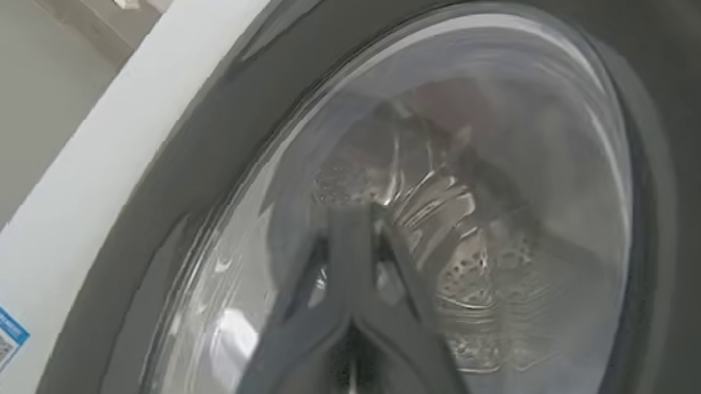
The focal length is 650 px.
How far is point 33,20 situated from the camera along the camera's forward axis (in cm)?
109.2

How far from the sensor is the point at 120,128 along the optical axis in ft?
1.592

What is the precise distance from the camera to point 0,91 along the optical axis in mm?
913

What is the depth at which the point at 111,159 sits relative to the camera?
0.493 metres

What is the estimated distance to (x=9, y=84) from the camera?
0.937 metres
